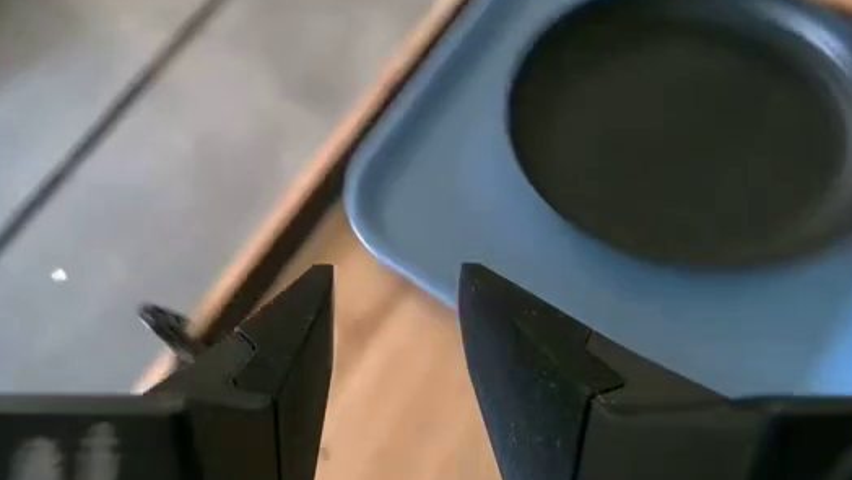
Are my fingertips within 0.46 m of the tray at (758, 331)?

Yes

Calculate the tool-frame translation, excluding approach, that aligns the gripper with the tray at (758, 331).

Right 0.254 m / down 0.142 m

